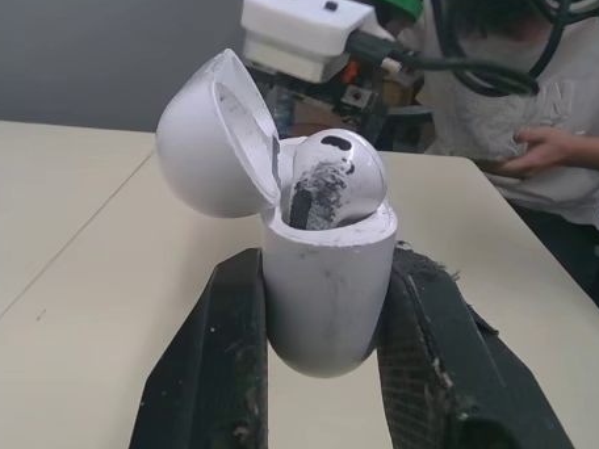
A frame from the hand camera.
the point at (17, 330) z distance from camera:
0.29 meters
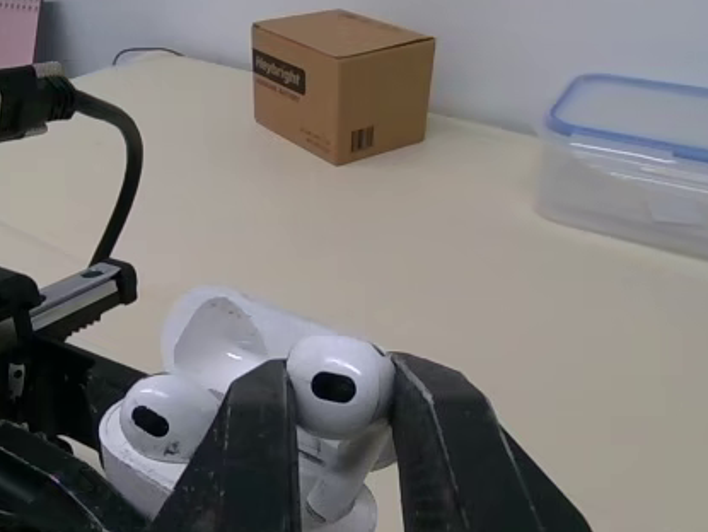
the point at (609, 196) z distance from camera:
0.48 meters
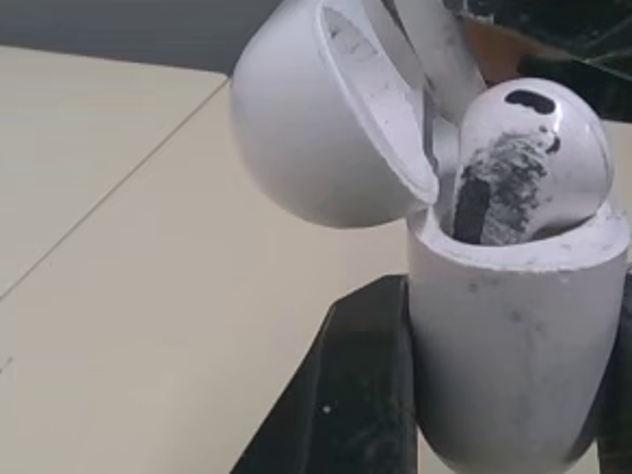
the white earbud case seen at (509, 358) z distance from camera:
0.07 meters
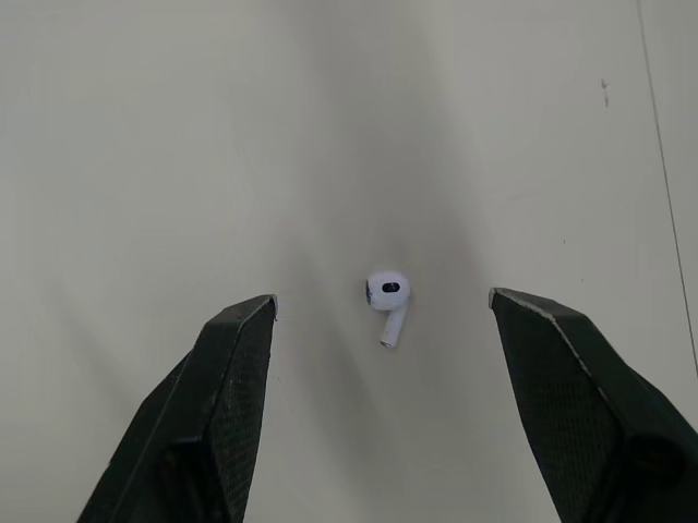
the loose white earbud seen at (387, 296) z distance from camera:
0.16 meters
